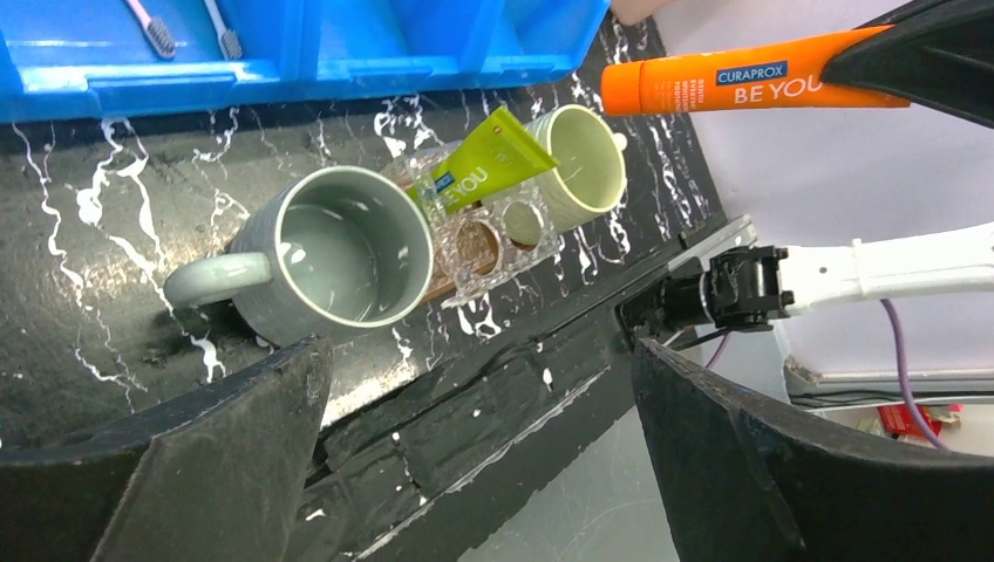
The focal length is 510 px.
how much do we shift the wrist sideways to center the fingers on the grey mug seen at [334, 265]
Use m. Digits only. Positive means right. -0.102
